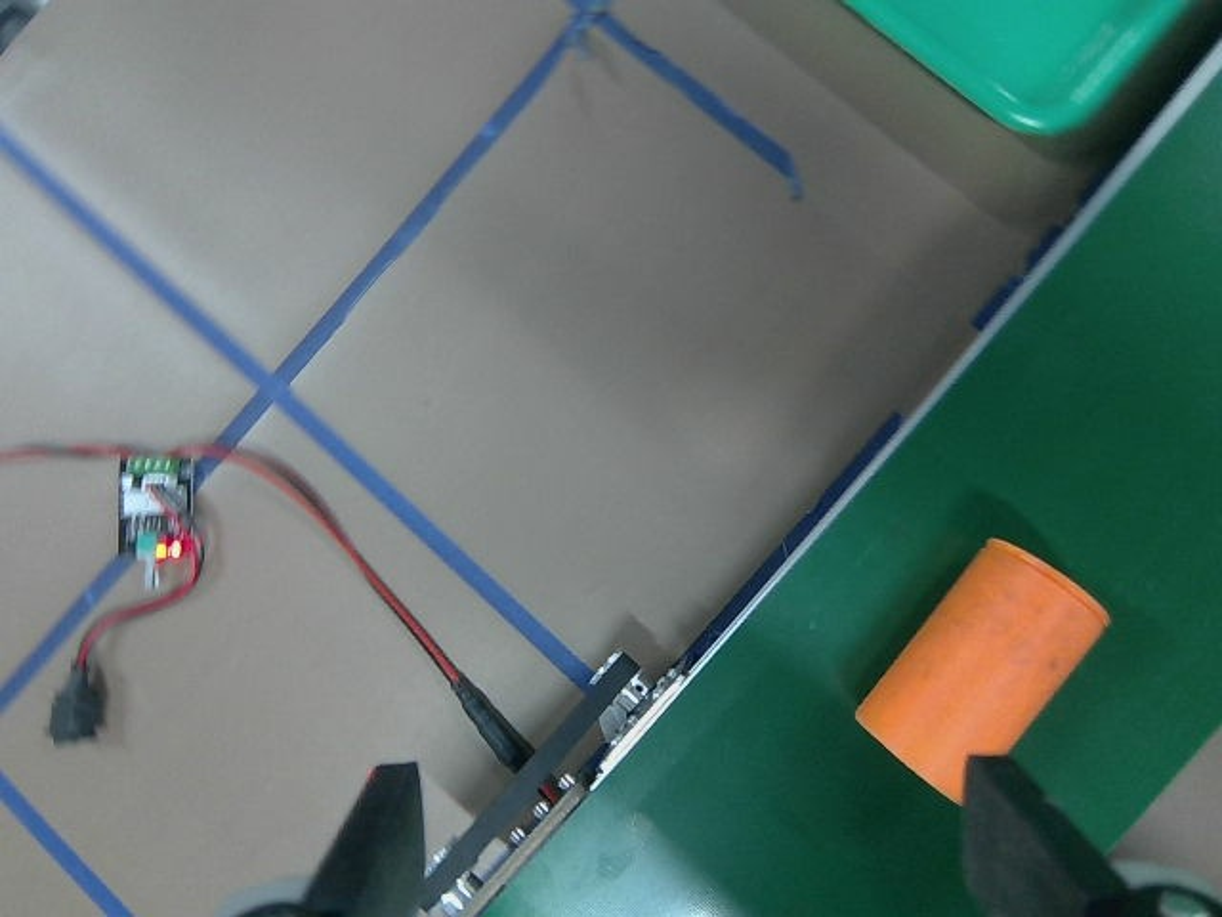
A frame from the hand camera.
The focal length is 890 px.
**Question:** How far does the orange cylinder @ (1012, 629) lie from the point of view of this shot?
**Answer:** I'd say 300 millimeters.

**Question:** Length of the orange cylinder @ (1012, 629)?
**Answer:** Somewhere around 82 millimeters.

